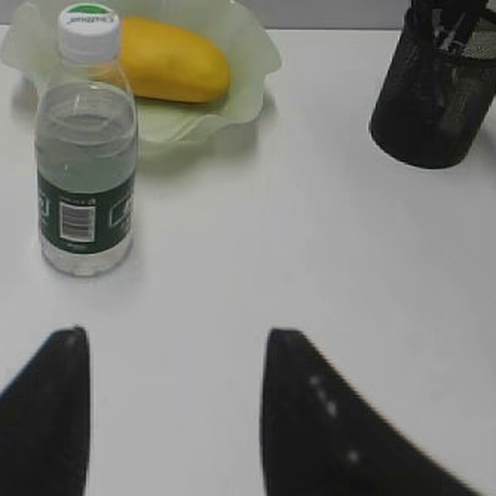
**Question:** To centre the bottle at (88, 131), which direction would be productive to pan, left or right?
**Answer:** Left

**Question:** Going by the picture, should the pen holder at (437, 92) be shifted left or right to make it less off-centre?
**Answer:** Left

